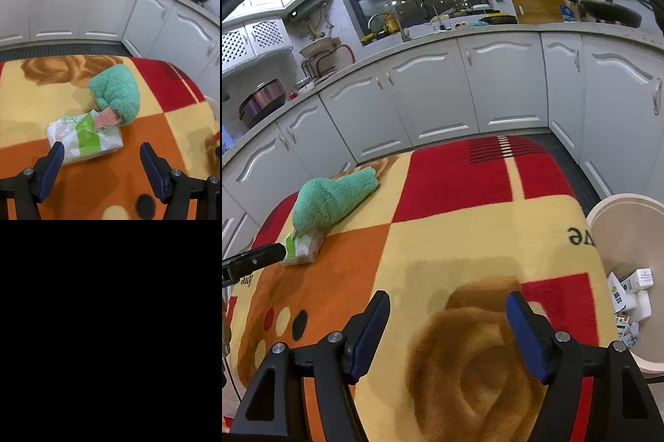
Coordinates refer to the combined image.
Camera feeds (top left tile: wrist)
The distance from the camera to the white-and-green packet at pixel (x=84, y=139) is 14.1 centimeters.
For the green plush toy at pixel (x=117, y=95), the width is 5.0 centimeters.
